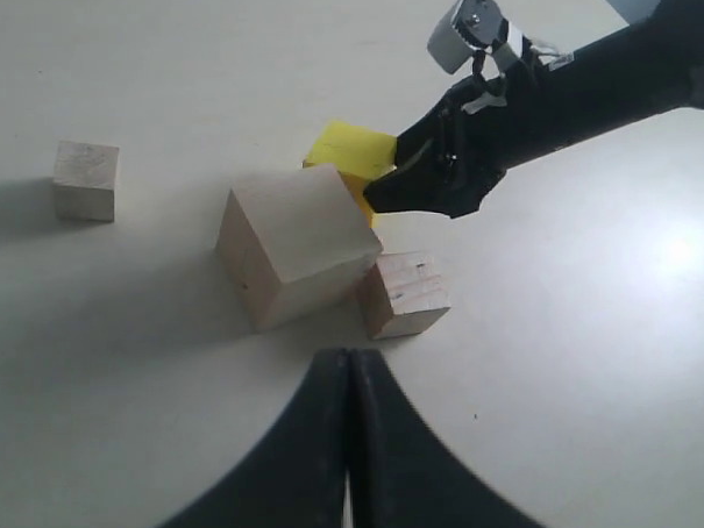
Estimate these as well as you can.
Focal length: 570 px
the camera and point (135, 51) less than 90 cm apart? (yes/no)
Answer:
yes
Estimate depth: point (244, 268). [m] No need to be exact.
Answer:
About 0.40 m from the camera.
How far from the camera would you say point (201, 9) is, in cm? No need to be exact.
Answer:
57 cm or so.
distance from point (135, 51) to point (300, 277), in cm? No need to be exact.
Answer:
That's roughly 30 cm.
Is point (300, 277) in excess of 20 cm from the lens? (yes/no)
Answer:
yes
